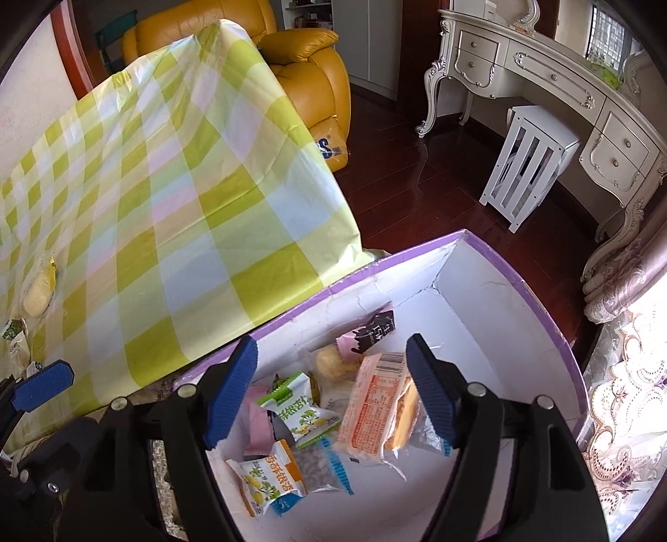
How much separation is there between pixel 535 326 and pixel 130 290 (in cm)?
37.8

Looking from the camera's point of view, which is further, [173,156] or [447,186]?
[447,186]

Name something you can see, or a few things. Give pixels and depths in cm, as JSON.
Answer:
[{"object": "green-white packet", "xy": [299, 411], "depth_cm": 21.0}, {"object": "white slatted stool", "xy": [526, 166], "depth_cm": 71.5}, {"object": "orange-pink packet", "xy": [368, 412], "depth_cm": 18.4}, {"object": "orange lemon packet", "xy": [266, 475], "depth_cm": 16.3}, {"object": "yellow leather armchair", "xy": [308, 58], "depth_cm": 74.2}, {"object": "black-pink packet", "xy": [371, 329], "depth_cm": 25.3}]

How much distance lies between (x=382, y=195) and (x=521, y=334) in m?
0.932

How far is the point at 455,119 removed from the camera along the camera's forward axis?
133.3 centimetres

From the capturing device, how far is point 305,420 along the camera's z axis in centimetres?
21.0

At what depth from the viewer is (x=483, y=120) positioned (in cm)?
121.5

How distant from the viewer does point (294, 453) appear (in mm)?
205

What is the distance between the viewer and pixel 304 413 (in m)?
0.210

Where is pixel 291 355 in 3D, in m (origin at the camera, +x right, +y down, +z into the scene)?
(-0.044, 0.086, 0.262)

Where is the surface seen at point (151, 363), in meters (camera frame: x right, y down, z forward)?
(-0.135, 0.066, 0.149)

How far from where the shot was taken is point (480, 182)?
1.078 m

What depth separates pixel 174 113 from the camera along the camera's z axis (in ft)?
0.943

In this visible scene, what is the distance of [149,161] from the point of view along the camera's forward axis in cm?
27.0

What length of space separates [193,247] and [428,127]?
1.434m

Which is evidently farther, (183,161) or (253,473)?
(183,161)

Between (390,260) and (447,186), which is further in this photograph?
(447,186)

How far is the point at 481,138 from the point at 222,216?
5.672ft
